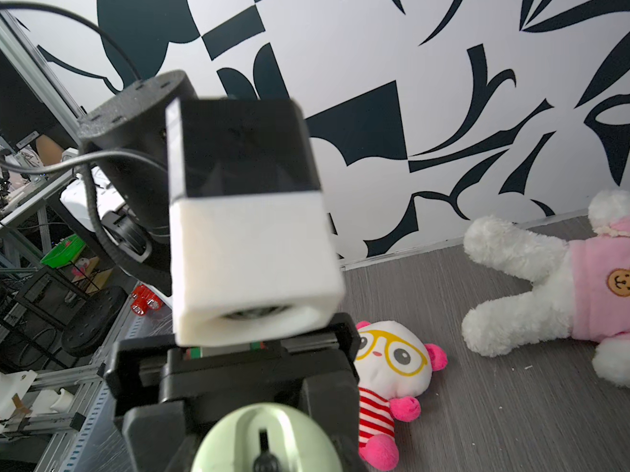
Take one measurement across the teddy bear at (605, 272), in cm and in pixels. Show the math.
Actual size ≈ 21.0 cm
Opposite edges: (605, 191), (605, 378)
Apparent size = 378 - 191 = 187 px
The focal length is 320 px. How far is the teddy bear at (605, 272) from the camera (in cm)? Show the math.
Distance from the camera = focal length * actual size / apparent size = 320 * 21.0 / 187 = 35.9 cm
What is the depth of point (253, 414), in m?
0.081
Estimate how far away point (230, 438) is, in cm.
7.6
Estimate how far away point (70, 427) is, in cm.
69.6
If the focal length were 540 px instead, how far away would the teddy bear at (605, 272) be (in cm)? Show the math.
Distance from the camera = focal length * actual size / apparent size = 540 * 21.0 / 187 = 60.6 cm
